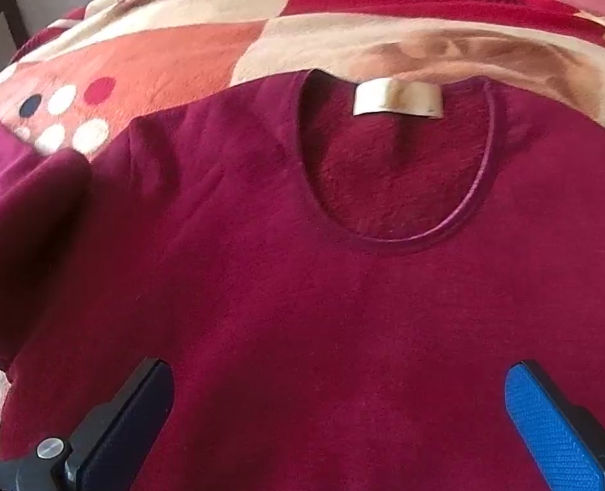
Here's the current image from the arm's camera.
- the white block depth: white block not found
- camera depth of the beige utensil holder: no beige utensil holder in this image
- lens-to-spot at pixel x=75, y=17 distance: 43.2 cm
